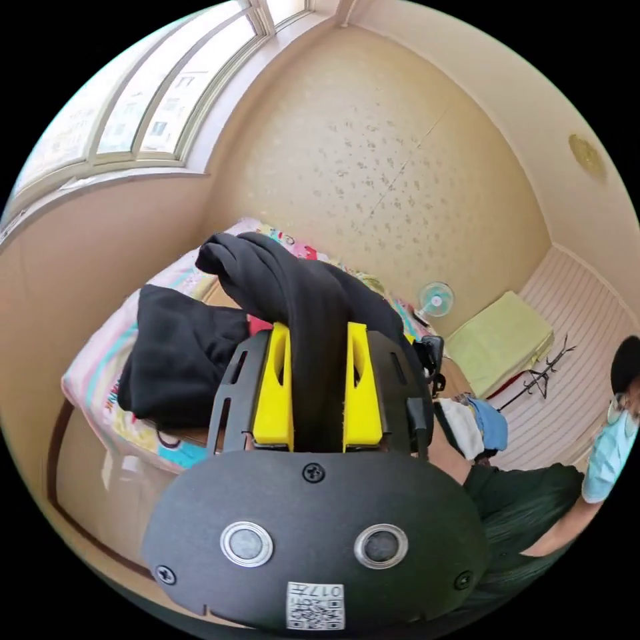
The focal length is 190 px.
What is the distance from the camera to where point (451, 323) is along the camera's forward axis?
198.4cm

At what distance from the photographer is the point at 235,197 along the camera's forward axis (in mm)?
1233

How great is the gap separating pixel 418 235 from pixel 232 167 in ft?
5.438

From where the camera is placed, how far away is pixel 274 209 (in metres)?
1.321

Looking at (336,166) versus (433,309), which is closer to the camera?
(336,166)

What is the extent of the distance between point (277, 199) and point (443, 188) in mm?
1395

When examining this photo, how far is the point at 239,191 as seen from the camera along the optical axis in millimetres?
1204

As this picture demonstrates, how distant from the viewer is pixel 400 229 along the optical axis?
1398mm

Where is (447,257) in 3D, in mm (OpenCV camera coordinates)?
(1194, -678, 1509)

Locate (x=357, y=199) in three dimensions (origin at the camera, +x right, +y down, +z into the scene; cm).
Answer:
(27.3, -100.8, 126.5)

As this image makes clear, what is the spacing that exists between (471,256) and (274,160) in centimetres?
199.0

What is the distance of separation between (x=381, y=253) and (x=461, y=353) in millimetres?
1627

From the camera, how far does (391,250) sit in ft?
4.953

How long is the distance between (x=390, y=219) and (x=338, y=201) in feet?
1.489

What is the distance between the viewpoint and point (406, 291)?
173.9 cm

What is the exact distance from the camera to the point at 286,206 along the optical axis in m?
1.308

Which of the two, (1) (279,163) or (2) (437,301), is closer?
(1) (279,163)

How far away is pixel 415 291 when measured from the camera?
1.732m

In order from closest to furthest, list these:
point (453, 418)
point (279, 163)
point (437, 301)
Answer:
point (453, 418)
point (279, 163)
point (437, 301)

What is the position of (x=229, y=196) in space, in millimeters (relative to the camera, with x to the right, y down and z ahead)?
(-776, -1083, 1219)

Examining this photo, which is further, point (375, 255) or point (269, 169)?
point (375, 255)

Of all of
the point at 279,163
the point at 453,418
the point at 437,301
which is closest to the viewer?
the point at 453,418

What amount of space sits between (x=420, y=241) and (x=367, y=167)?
30.72 inches
